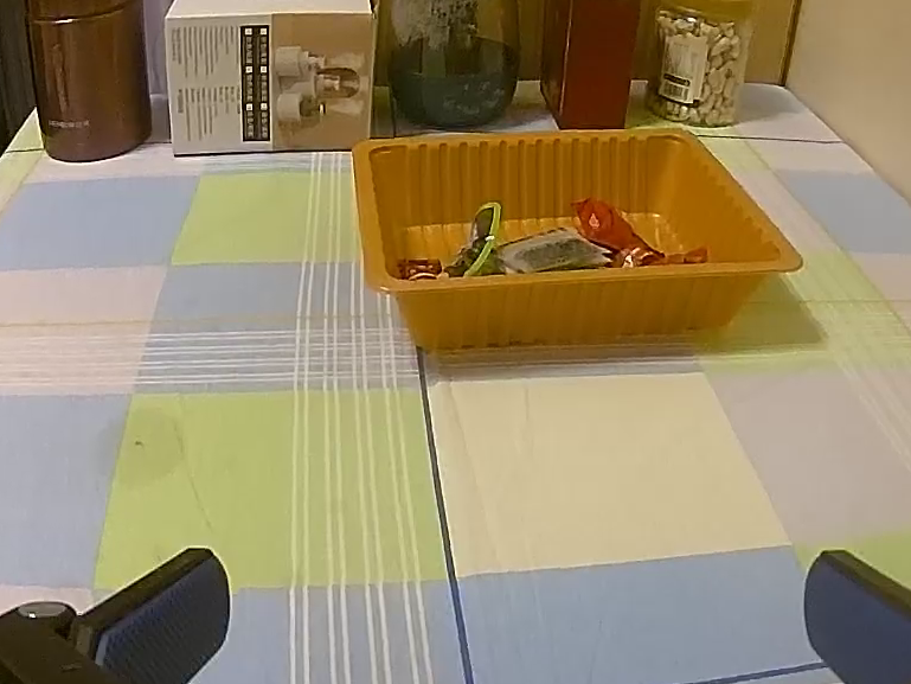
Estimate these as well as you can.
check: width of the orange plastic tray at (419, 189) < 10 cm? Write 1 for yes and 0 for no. 0
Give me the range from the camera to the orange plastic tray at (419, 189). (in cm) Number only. 66.7
